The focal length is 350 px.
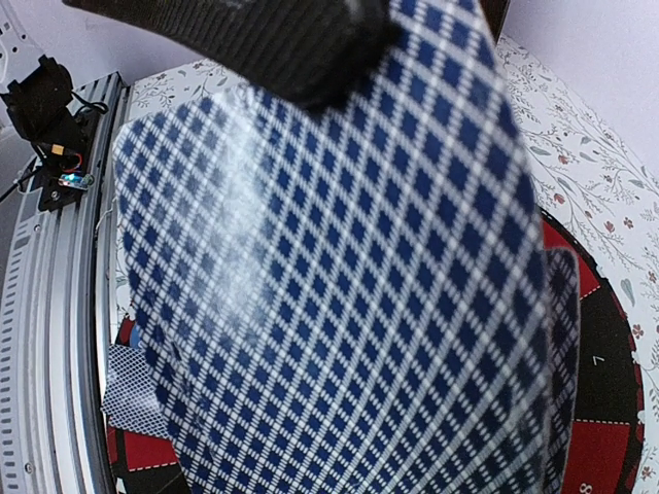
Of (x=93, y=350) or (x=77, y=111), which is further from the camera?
(x=77, y=111)

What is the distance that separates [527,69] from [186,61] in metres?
0.595

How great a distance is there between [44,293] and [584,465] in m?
0.534

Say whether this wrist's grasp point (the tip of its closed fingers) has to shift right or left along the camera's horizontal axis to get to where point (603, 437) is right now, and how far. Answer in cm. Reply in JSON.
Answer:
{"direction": "right", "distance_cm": 23.1}

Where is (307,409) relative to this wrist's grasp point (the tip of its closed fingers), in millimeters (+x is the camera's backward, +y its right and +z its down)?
(44, -5, -27)

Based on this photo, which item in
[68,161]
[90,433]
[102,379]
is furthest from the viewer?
[68,161]

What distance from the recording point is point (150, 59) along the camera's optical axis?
1.668ft

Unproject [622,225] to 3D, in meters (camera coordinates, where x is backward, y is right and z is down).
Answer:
(-0.317, 0.347, -0.022)

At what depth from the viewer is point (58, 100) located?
12.21 inches

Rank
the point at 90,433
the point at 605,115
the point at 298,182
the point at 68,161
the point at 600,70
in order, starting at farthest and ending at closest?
1. the point at 605,115
2. the point at 600,70
3. the point at 68,161
4. the point at 90,433
5. the point at 298,182

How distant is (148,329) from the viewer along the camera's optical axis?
1.97 inches

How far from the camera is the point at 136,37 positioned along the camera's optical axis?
1.531ft

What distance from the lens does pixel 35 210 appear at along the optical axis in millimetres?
343

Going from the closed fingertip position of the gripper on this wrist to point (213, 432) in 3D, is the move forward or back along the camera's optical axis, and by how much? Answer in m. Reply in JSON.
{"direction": "back", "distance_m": 0.041}

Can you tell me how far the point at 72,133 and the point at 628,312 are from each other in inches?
26.99

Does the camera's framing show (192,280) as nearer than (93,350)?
Yes

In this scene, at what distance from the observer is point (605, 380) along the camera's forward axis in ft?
0.755

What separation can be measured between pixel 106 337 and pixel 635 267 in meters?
0.557

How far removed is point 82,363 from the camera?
0.832 feet

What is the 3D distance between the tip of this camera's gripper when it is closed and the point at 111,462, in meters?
0.242

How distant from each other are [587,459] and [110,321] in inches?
17.35

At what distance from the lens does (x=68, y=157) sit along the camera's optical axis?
369mm

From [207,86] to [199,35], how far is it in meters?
0.484

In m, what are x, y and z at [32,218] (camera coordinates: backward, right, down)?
(-0.336, -0.384, -0.033)

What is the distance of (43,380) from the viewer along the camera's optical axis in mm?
237

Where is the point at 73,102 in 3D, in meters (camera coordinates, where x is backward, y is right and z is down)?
(-0.469, -0.455, -0.251)

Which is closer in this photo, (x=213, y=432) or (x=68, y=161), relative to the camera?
(x=213, y=432)
